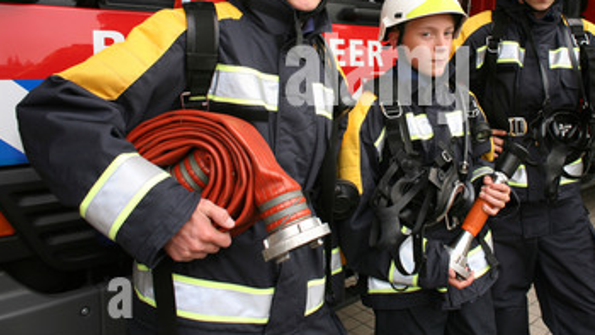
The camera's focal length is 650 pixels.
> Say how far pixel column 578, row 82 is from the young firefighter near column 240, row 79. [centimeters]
About 128.3 cm.
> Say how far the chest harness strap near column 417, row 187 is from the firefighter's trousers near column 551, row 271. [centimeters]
About 77.5 cm.
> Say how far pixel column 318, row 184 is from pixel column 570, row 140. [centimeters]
About 100.1 cm.
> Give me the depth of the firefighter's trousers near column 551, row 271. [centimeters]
About 228.7 cm.
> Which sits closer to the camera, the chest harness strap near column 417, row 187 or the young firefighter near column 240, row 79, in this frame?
The young firefighter.
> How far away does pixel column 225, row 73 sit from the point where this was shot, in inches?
About 62.2 in.
